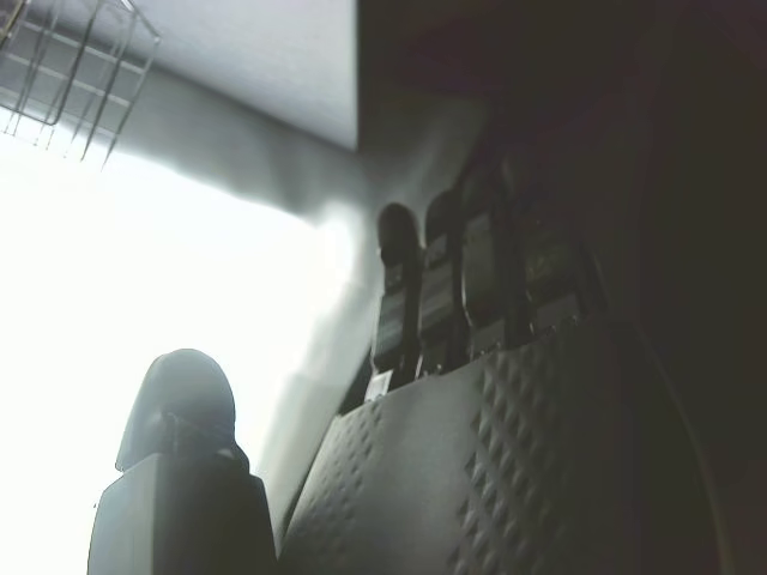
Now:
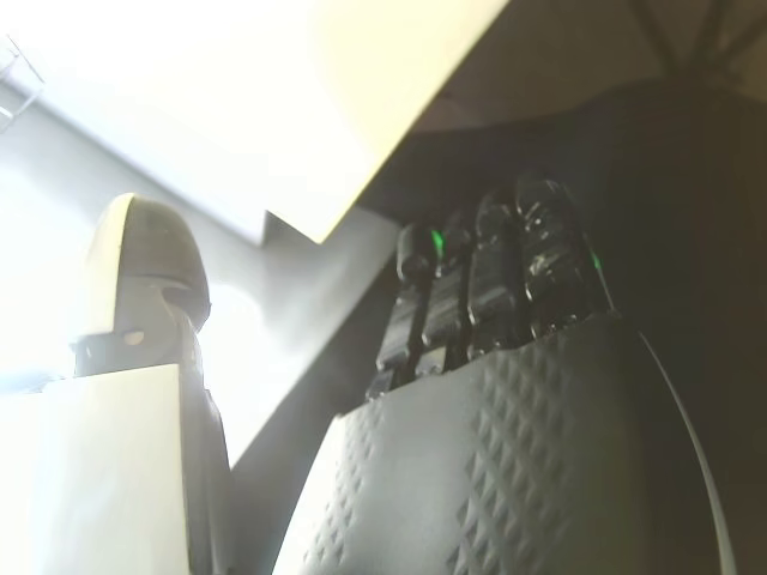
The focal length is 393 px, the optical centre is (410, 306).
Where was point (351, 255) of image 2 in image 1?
[439, 142]
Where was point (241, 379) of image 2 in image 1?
[363, 274]
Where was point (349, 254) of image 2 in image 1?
[436, 144]
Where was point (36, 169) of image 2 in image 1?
[169, 123]
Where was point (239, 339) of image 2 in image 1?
[355, 240]
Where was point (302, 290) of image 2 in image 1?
[399, 186]
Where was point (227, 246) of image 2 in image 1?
[328, 157]
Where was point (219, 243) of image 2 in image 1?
[322, 156]
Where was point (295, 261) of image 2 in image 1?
[388, 159]
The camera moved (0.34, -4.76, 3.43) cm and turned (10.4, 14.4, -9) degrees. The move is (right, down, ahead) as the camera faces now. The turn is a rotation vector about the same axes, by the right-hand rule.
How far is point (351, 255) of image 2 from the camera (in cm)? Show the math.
Match in image 1: (439, 142)
Lens distortion: small
Without the rotation = (439, 142) rotated by (-10.4, -14.4, 9) degrees = (360, 219)
Parallax in y = 219 − 255 = -36 px
Pixels from centre = 219 − 306 = -87 px
Depth = (focal length × move down − pixels from centre × move ahead) / parallax = (393 × (-4.76) − (-87) × 3.43) / (-36) = (-1870.68 − (-298.41)) / (-36) = -1572.27 / (-36) = 43.7 cm
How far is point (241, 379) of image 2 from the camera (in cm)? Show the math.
Match in image 1: (363, 274)
Lens distortion: small
Without the rotation = (363, 274) rotated by (-10.4, -14.4, 9) degrees = (258, 330)
Parallax in y = 330 − 379 = -49 px
Pixels from centre = 330 − 306 = 24 px
Depth = (focal length × move down − pixels from centre × move ahead) / parallax = (393 × (-4.76) − 24 × 3.43) / (-49) = (-1870.68 − 82.32) / (-49) = -1953 / (-49) = 39.9 cm
